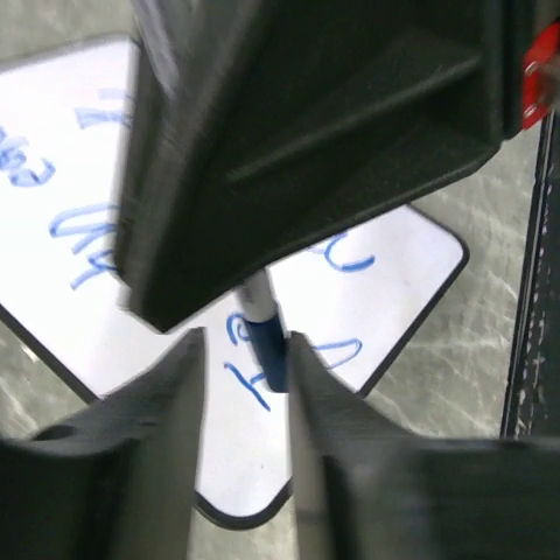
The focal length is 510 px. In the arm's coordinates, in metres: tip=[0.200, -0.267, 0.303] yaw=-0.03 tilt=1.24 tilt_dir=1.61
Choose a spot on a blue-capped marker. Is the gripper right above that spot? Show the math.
Blue-capped marker: at (261, 315)
Going straight down, the gripper lands at: (248, 342)
Gap right in the image ≈ 0.009 m
Gap up in the image ≈ 0.000 m
Image right, in the arm's axes = (cos(yaw), sin(yaw)) = (cos(-0.03), sin(-0.03)) = (1.000, -0.030)
Image up, in the arm's axes = (-sin(yaw), cos(yaw)) = (0.030, 1.000)
Move = gap right × image right + gap up × image up = 0.009 × (1.000, -0.030) + 0.000 × (0.030, 1.000) = (0.009, 0.000) m
Goal = tip + move = (0.200, -0.267) + (0.009, 0.000) = (0.209, -0.267) m
Length of the move = √(0.009² + 0.000²) = 0.009 m
Lined up (within 0.02 m)? 0.009 < 0.02, so yes
